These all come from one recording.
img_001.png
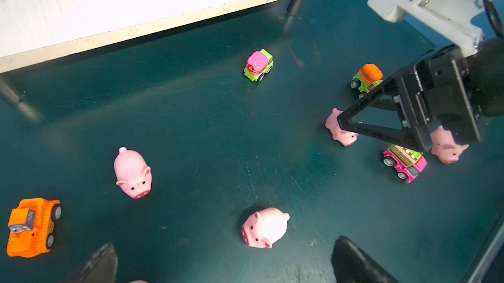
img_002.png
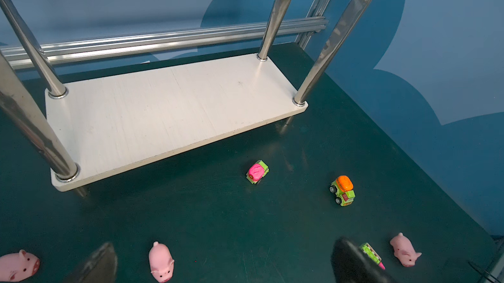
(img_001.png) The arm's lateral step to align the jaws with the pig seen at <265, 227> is 4.5 cm right.
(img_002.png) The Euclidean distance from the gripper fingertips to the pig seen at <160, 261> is 26.0 cm.
